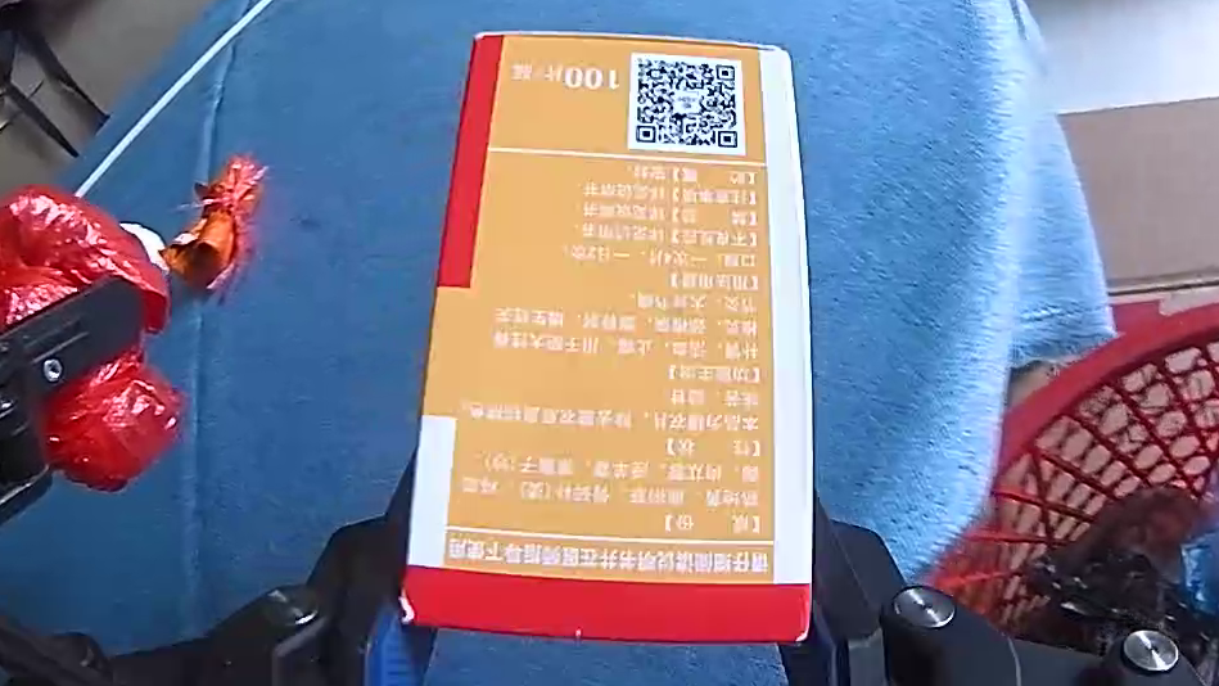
Is the small box located at (x=615, y=416) narrow enough to fit between gripper fingers opened all the way to 20 mm?
=> no
Reply with right or left: which side of the small box located at (x=615, y=416) is the red basket located at (x=1172, y=398) on in the image?
=> right
Seen from the camera, does the small box located at (x=615, y=416) appear farther or closer than the red basket located at (x=1172, y=398)?
=> closer
